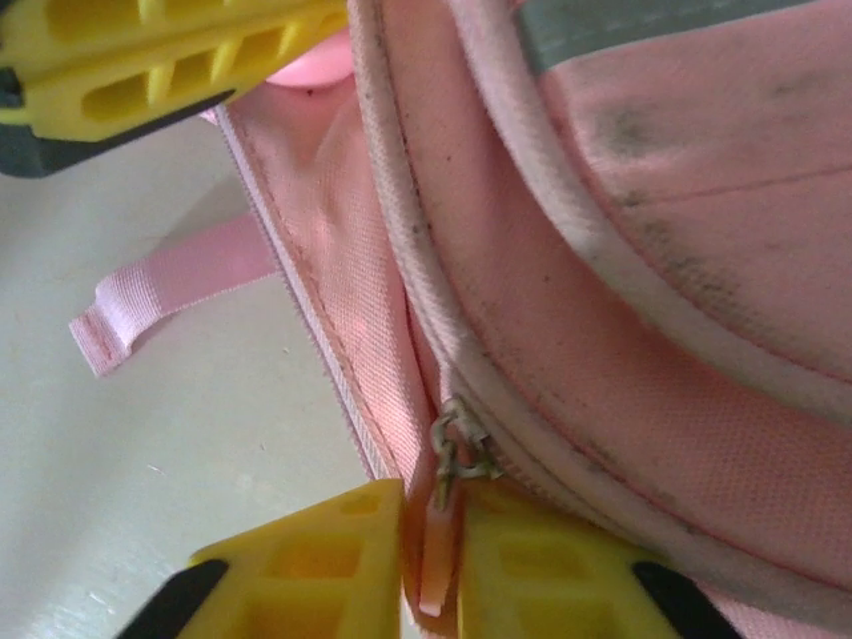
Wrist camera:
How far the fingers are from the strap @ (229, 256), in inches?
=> About 5.3 in.
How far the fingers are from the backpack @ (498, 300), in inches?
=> About 1.6 in.
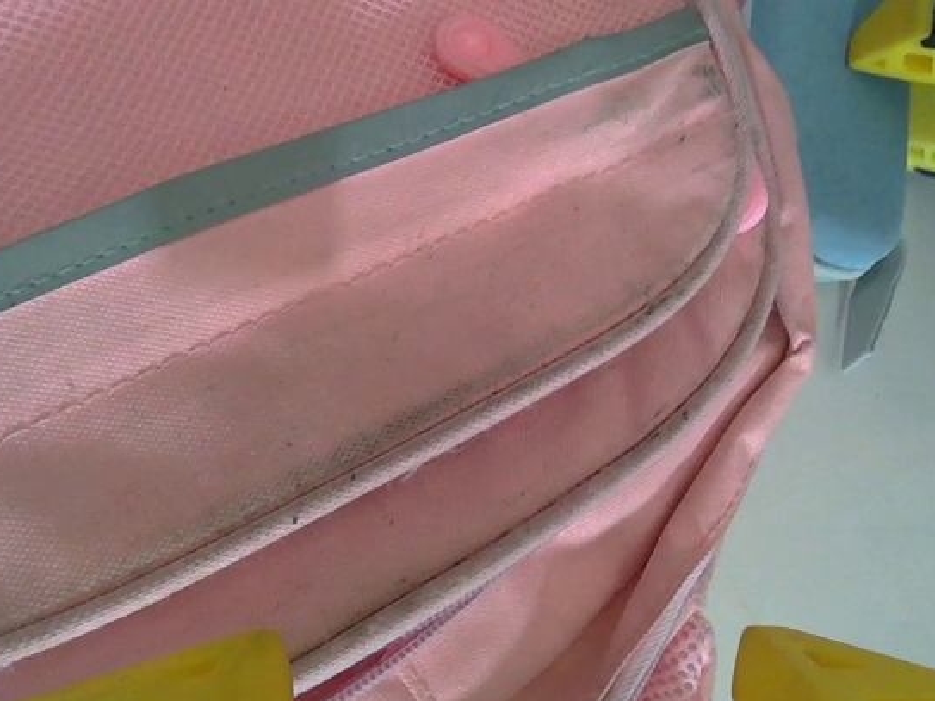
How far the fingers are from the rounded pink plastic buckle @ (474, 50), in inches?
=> About 4.5 in.
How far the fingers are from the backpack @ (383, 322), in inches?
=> About 2.5 in.
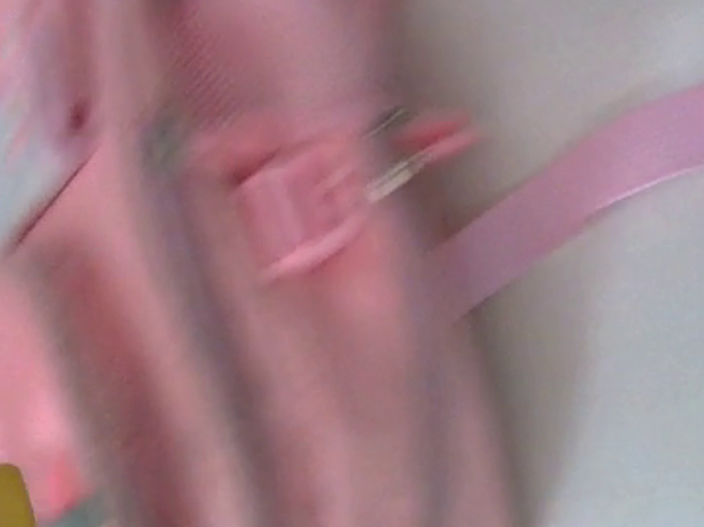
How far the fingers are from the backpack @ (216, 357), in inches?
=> About 5.6 in.
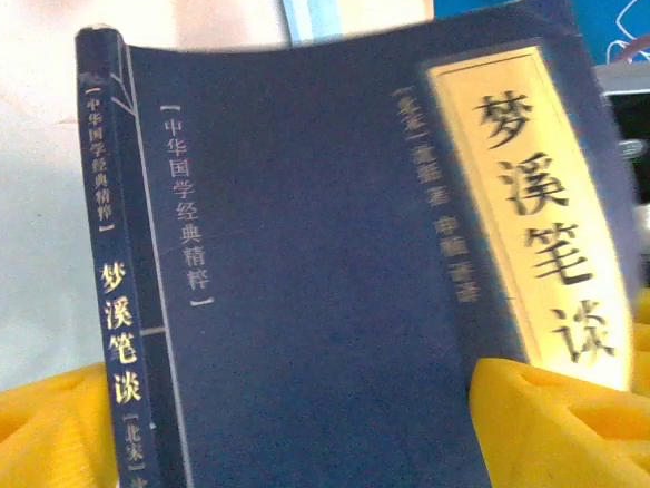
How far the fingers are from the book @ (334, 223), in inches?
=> About 1.4 in.
